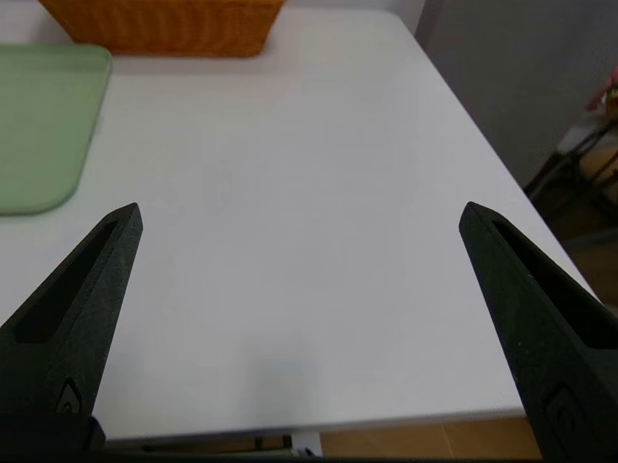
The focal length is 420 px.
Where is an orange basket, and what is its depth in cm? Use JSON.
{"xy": [175, 27], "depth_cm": 47.0}
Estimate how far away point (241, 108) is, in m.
0.436
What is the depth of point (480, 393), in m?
0.251
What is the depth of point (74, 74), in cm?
45.6
